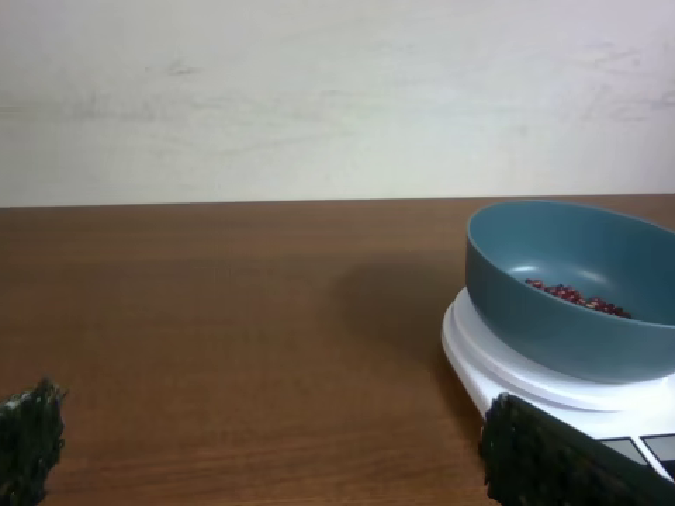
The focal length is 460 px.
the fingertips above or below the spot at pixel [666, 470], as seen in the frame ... above
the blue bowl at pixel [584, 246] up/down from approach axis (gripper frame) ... down: 8.8 cm
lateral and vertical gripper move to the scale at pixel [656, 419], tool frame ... right: 23.9 cm and down: 14.8 cm
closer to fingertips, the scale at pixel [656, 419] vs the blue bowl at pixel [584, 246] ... the scale
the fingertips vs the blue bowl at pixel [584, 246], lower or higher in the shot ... lower
